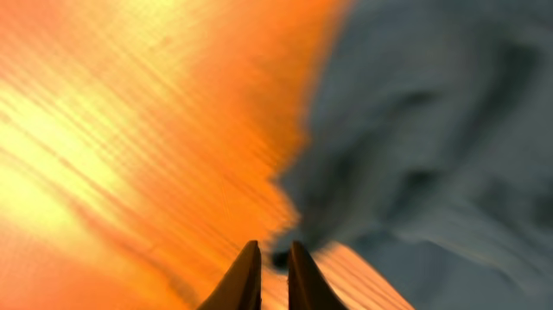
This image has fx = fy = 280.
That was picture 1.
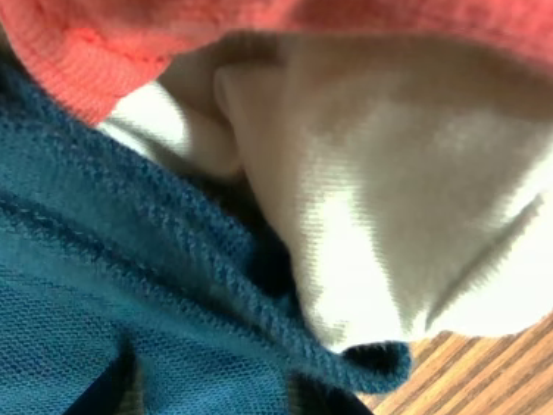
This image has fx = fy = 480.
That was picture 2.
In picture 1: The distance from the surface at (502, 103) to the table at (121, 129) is 10.0 inches.
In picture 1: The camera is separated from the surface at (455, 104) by 7.5 inches.
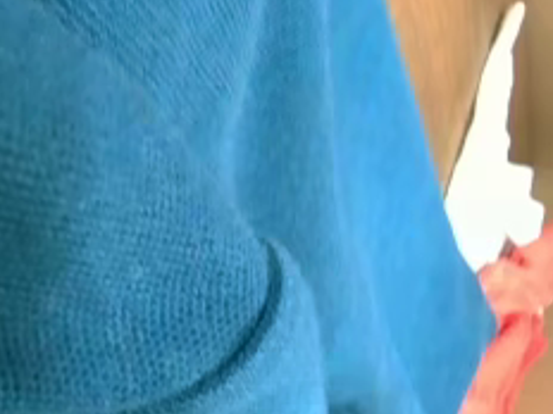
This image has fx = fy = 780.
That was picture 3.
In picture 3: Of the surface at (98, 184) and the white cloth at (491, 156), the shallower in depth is the surface at (98, 184).
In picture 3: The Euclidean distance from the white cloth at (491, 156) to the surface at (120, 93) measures 17.5 inches.
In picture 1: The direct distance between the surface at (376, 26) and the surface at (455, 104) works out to 3.0 inches.
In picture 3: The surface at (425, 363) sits 13.4 inches from the camera.
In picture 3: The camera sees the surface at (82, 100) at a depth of 3.5 inches.
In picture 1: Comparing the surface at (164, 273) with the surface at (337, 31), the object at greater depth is the surface at (164, 273).
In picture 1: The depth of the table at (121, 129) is 6.9 inches.
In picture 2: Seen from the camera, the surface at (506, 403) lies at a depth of 4.8 inches.
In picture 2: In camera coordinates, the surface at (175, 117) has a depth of 2.5 inches.
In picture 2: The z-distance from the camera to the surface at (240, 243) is 2.9 inches.
